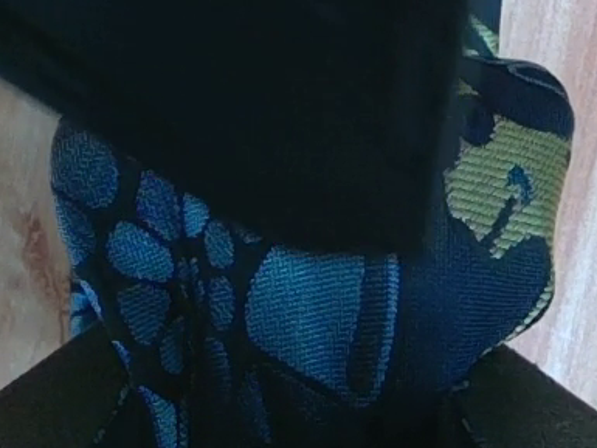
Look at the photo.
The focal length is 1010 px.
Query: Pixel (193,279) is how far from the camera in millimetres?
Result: 94
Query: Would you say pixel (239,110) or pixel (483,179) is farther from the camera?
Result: pixel (483,179)
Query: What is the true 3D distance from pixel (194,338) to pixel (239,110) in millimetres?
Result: 31
